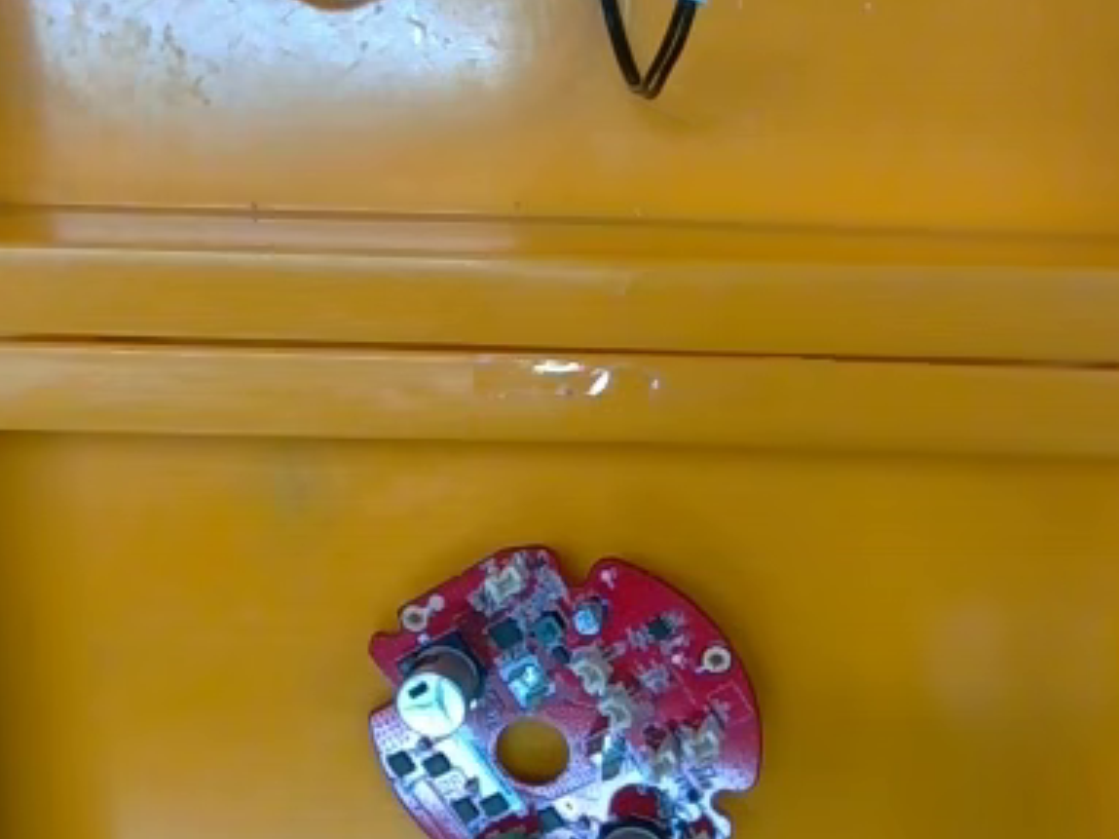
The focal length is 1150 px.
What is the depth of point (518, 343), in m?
0.189
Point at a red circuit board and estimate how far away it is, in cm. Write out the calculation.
Location: (647, 703)
Edges: (386, 771), (744, 672)
Size in pixels = √((744 - 386)² + (771 - 672)²) = 371 px
Actual size ≈ 8.9 cm
Depth = focal length × actual size / size in pixels = 1150 × 8.9 / 371 = 27.6 cm
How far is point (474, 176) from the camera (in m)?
0.244
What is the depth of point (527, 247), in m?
0.209
